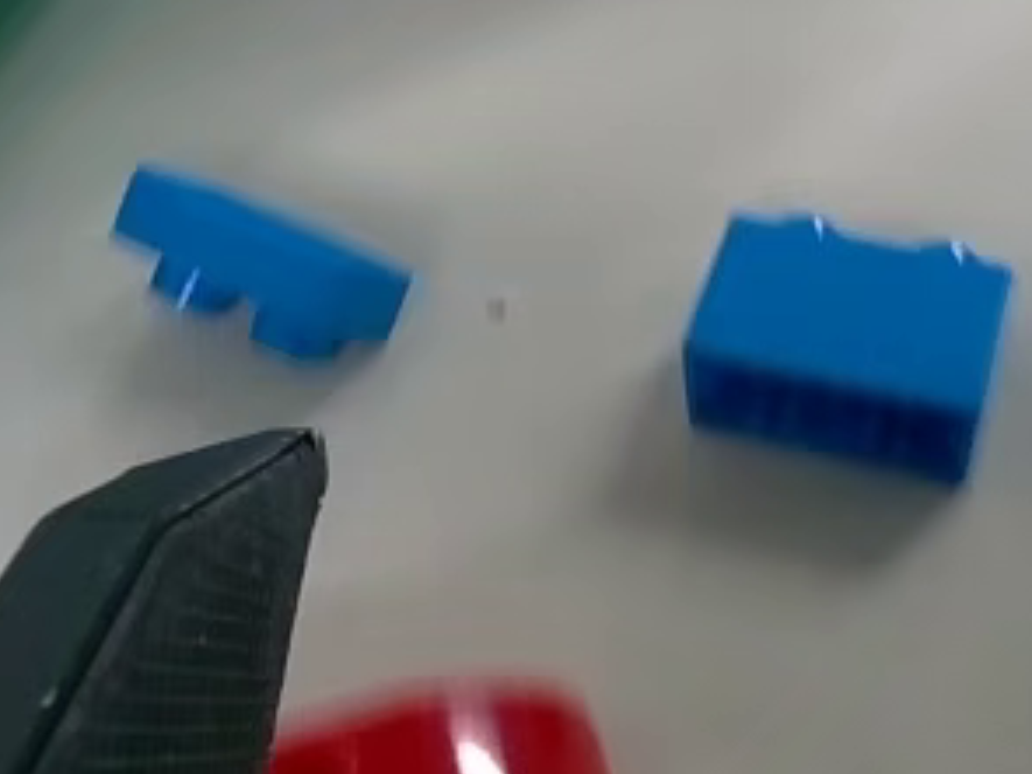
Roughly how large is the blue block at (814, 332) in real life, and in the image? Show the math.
Actual size ≈ 3.3 cm
Edges: (697, 306), (990, 373)
Apparent size = √((990 - 697)² + (373 - 306)²) = 301 px
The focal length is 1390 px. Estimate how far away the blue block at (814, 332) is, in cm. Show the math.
Distance from the camera = focal length · actual size / apparent size = 1390 · 3.3 / 301 = 15.2 cm
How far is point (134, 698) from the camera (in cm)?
6.8
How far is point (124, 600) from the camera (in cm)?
7.0
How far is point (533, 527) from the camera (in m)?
0.158
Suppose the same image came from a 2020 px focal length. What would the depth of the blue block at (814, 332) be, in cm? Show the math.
Distance from the camera = focal length · actual size / apparent size = 2020 · 3.3 / 301 = 22.1 cm
